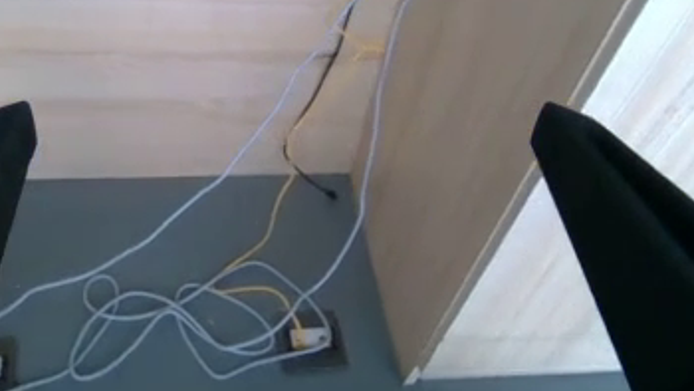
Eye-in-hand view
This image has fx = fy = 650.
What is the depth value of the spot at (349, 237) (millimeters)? 1321 mm
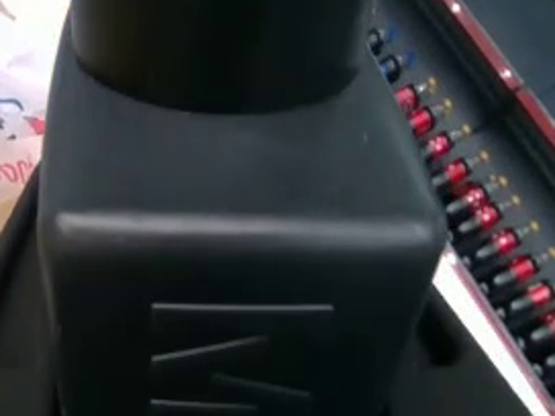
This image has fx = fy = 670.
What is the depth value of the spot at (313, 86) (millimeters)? 66 mm
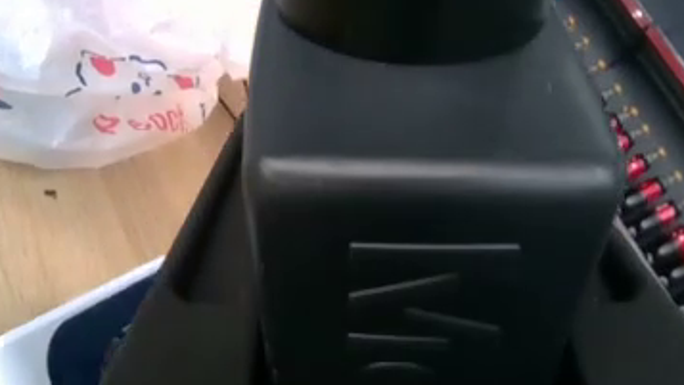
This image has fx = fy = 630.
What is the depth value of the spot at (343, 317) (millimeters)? 64 mm
